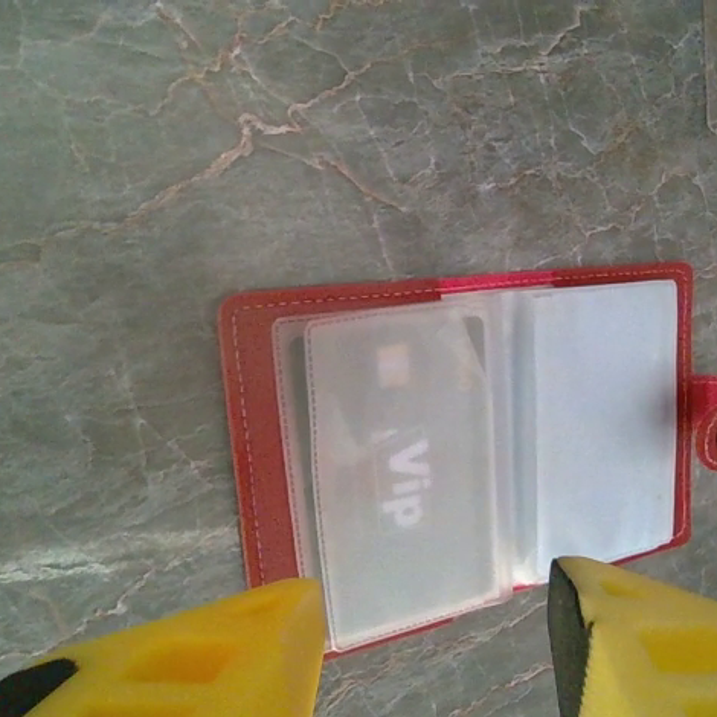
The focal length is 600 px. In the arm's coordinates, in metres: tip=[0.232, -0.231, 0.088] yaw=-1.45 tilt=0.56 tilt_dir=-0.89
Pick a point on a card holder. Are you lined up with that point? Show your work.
Card holder: at (252, 456)
Where the gripper would land: (309, 464)
Offset right in the image ≈ -0.014 m
Offset up in the image ≈ 0.004 m
Image right, in the arm's axes = (cos(yaw), sin(yaw)) = (cos(-1.45), sin(-1.45)) = (0.121, -0.993)
Image up, in the arm's axes = (-sin(yaw), cos(yaw)) = (0.993, 0.121)
Move = offset right × image right + offset up × image up = -0.014 × (0.121, -0.993) + 0.004 × (0.993, 0.121) = (0.002, 0.014) m
New position = tip + move = (0.232, -0.231) + (0.002, 0.014) = (0.234, -0.217) m
Length of the move = √(0.002² + 0.014²) = 0.014 m
Lined up (within 0.02 m)? 0.014 < 0.02, so yes
